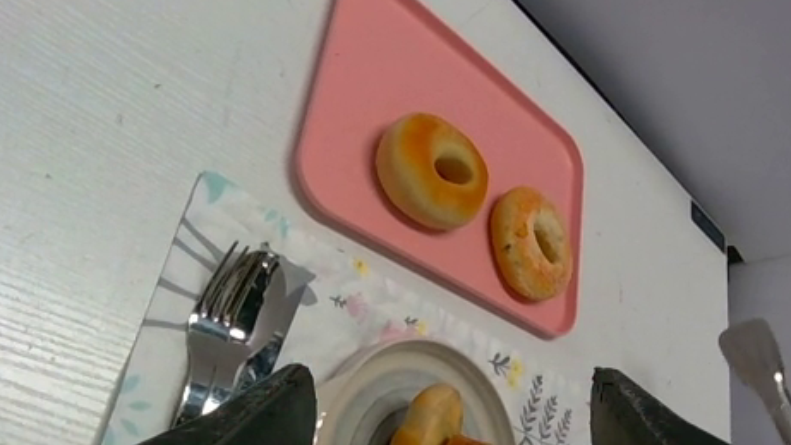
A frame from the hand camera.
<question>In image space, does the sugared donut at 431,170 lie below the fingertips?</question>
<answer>No.</answer>
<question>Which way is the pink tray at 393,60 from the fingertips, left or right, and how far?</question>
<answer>From here, 6.1 cm left.</answer>
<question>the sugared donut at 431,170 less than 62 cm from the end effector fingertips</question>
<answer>yes</answer>
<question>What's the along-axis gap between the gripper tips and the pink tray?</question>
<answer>About 40.4 cm, forward only.</answer>
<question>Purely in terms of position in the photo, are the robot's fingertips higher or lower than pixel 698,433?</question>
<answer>In the photo, the robot's fingertips appear higher than pixel 698,433.</answer>
